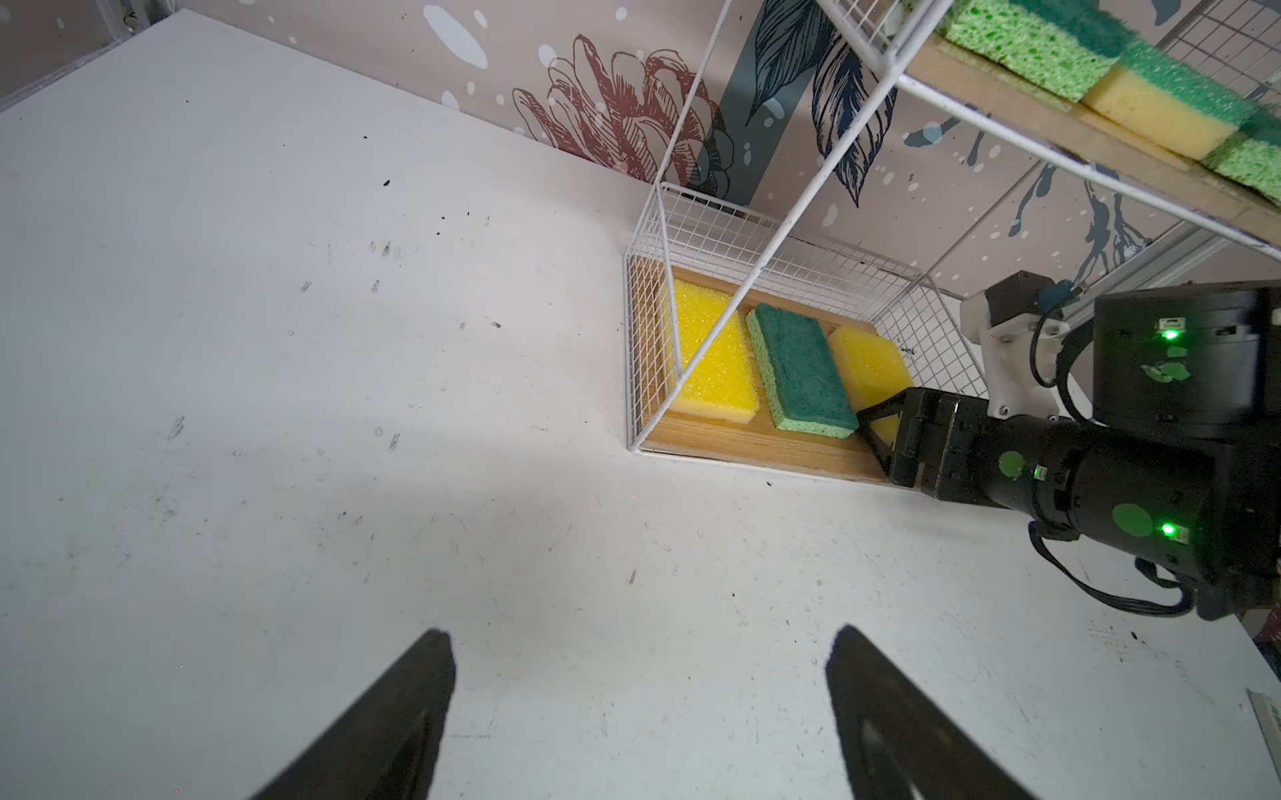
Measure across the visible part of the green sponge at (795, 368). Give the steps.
True size ≈ 11.9 cm
Endpoints: (771, 306), (821, 435)
Size in the image = √((821 - 771)² + (435 - 306)²) = 138 px
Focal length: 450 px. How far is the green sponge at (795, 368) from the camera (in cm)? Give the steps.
Distance from the camera = focal length × true size / size in the image = 450 × 11.9 / 138 = 38.8 cm
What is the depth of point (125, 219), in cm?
28.0
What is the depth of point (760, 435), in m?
0.351
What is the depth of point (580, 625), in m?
0.244
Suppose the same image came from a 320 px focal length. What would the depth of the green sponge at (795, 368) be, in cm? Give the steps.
Distance from the camera = focal length × true size / size in the image = 320 × 11.9 / 138 = 27.6 cm
